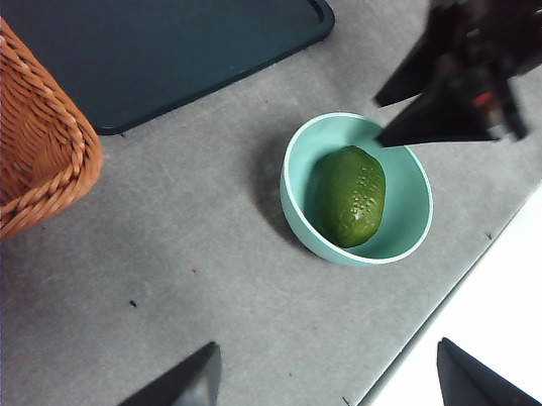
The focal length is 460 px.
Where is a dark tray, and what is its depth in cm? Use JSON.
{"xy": [183, 52], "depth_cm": 37.0}
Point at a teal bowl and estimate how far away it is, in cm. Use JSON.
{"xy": [304, 151], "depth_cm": 35.8}
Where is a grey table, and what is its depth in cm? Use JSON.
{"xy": [203, 293], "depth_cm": 31.4}
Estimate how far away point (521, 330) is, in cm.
42.2
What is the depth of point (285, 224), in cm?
36.0
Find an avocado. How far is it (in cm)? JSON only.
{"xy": [350, 195], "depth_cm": 33.8}
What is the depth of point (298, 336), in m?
0.332
